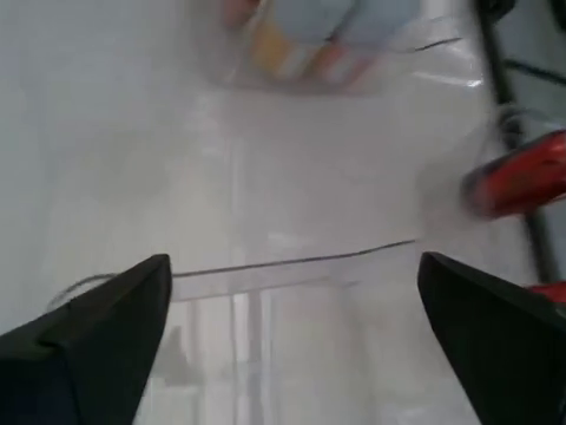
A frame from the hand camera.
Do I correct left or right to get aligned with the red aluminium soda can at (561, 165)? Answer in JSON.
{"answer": "right"}
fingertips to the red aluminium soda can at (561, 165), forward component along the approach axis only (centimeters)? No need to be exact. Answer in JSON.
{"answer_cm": 25}
